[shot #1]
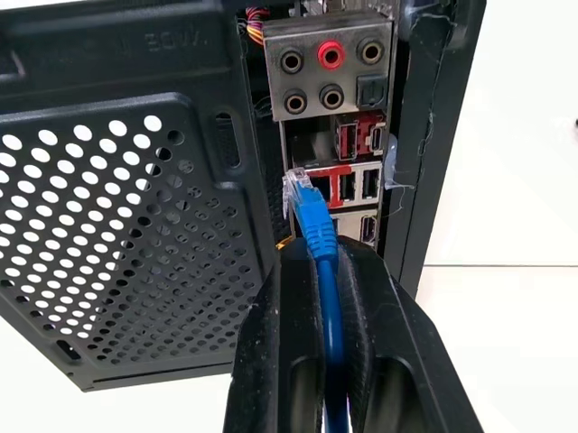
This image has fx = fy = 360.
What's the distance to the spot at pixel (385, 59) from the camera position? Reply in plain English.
Looking through the camera, the spot at pixel (385, 59) is about 4 inches away.
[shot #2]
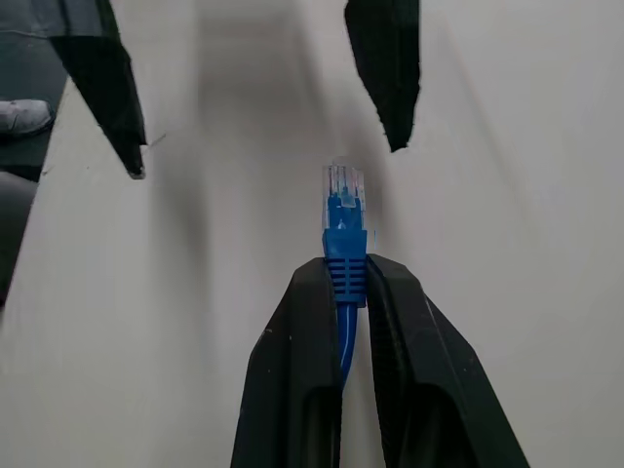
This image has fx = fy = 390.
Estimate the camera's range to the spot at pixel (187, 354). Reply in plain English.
From the lens, the spot at pixel (187, 354) is about 5 inches away.
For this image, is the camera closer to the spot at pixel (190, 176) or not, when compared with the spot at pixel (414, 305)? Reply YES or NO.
NO
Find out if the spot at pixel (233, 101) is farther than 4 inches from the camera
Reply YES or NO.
YES
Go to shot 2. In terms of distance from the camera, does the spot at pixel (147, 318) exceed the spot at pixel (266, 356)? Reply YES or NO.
YES
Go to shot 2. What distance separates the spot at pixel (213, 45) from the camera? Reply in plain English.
The camera is separated from the spot at pixel (213, 45) by 8 inches.
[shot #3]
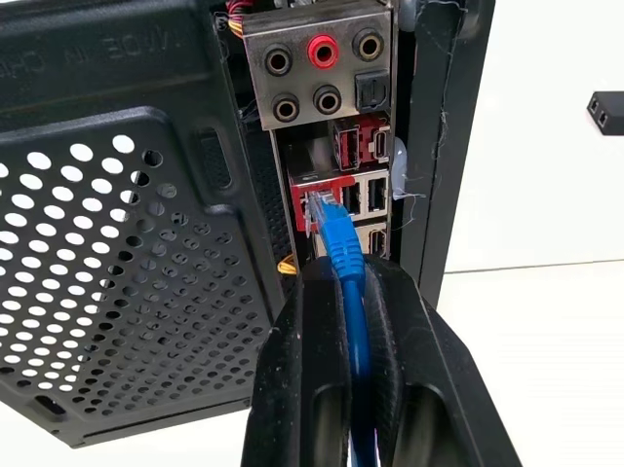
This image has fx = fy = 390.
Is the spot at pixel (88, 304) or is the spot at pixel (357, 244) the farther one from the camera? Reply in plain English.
Seen from the camera, of the spot at pixel (88, 304) and the spot at pixel (357, 244) the further one is the spot at pixel (88, 304).
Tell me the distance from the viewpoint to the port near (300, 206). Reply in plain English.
In camera coordinates, the port near (300, 206) has a depth of 5 inches.
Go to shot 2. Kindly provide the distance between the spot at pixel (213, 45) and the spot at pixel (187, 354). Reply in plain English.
Straight-line distance, the spot at pixel (213, 45) to the spot at pixel (187, 354): 6 inches.
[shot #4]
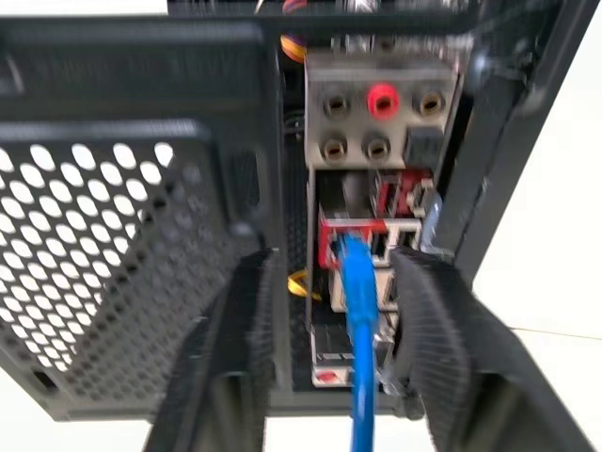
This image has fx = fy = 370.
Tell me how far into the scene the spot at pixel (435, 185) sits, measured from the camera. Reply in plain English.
In this image, the depth of the spot at pixel (435, 185) is roughly 4 inches.
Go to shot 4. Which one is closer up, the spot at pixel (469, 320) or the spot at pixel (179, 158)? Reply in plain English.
Between the spot at pixel (469, 320) and the spot at pixel (179, 158), the lens is nearest to the spot at pixel (469, 320).
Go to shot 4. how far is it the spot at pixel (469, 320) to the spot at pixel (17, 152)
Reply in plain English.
The distance of the spot at pixel (469, 320) from the spot at pixel (17, 152) is about 5 inches.
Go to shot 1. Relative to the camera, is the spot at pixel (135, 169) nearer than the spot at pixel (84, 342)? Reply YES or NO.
YES
